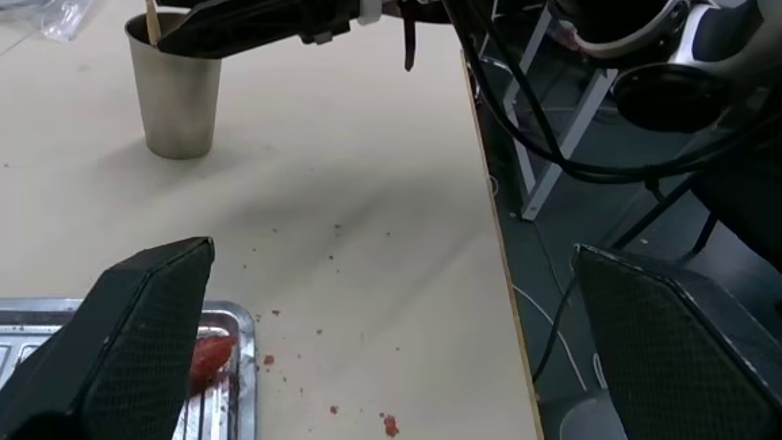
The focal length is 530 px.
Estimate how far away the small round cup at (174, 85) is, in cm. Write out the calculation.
Real size ≈ 5.5 cm
Opposite edges: (136, 92), (219, 78)
Apparent size = √((219 − 136)² + (92 − 78)²) = 84 px
Distance = focal length × real size / apparent size = 530 × 5.5 / 84 = 34.7 cm
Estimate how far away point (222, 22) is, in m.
0.257
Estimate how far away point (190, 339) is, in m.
0.089
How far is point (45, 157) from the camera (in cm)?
34.3
